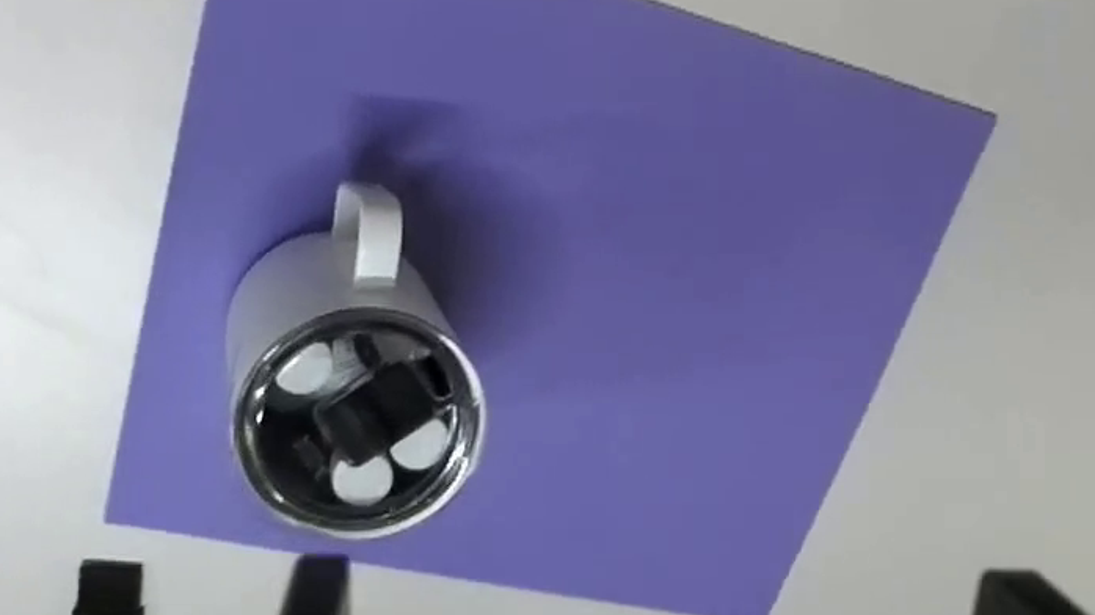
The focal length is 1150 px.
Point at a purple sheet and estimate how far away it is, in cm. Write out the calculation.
Location: (695, 294)
Opposite edges: (167, 200), (892, 344)
Span in the image = √((892 − 167)² + (344 − 200)²) = 739 px
Real span ≈ 32.6 cm
Depth = focal length × real span / span in the image = 1150 × 32.6 / 739 = 50.7 cm
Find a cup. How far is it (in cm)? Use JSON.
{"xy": [278, 286], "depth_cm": 40.7}
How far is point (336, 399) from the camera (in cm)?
38.4
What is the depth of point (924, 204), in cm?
50.1
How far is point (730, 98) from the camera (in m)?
0.462
